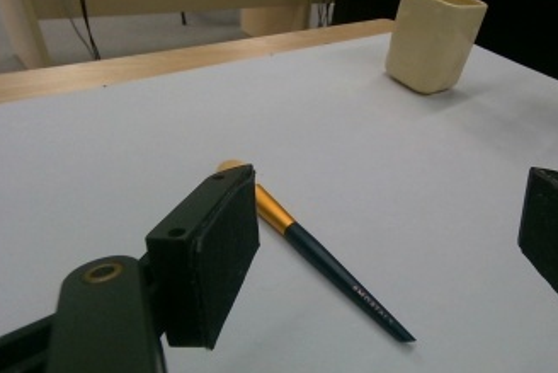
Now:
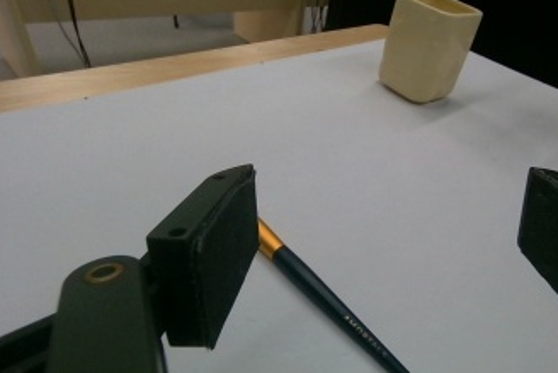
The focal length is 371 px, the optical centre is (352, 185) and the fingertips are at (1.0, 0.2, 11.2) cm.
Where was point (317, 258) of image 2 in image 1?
[326, 235]
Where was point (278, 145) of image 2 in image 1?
[286, 132]
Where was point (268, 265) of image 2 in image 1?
[280, 240]
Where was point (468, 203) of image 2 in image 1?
[472, 189]
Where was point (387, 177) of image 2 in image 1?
[393, 164]
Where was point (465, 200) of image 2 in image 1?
[469, 185]
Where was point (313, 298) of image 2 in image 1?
[324, 271]
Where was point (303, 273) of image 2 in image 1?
[314, 247]
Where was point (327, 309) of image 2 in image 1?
[337, 280]
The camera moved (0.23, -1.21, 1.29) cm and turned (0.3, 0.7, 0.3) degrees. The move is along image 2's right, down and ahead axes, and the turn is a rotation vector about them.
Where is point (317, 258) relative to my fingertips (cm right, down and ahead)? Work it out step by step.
Same point in image 1: (326, 235)
Lens distortion: small
Without the rotation = (326, 235) rotated by (-0.3, -0.7, -0.3) degrees = (322, 237)
Parallax in y = 237 - 258 = -21 px
Pixels from centre = 237 - 185 = 52 px
Depth = (focal length * move down - pixels from centre * move ahead) / parallax = (371 * (-1.21) - 52 * 1.29) / (-21) = (-448.91 - 67.08) / (-21) = -515.99 / (-21) = 24.6 cm
Right of the camera = (x - centre x) * depth / focal length = (317 - 352) * 24.6 / 371 = -2.3 cm
Down from the camera = (y - centre y) * depth / focal length = (258 - 185) * 24.6 / 371 = 4.8 cm
Offset = (right, down, depth) - fingertips = (-2.3, 4.8, 24.6) - (1.0, 0.2, 11.2) = (-3.3, 4.6, 13.4) cm
Between the fingers? no
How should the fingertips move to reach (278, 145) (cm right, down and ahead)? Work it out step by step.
Same point in image 1: (286, 132)
Lens distortion: small
Without the rotation = (286, 132) rotated by (-0.3, -0.7, -0.3) degrees = (281, 134)
Parallax in y = 134 - 145 = -11 px
Pixels from centre = 134 - 185 = -51 px
Depth = (focal length * move down - pixels from centre * move ahead) / parallax = (371 * (-1.21) - (-51) * 1.29) / (-11) = (-448.91 - (-65.79)) / (-11) = -383.12 / (-11) = 34.8 cm
Right of the camera = (x - centre x) * depth / focal length = (278 - 352) * 34.8 / 371 = -6.9 cm
Down from the camera = (y - centre y) * depth / focal length = (145 - 185) * 34.8 / 371 = -3.8 cm
Offset = (right, down, depth) - fingertips = (-6.9, -3.8, 34.8) - (1.0, 0.2, 11.2) = (-7.9, -4.0, 23.6) cm
Between the fingers? no
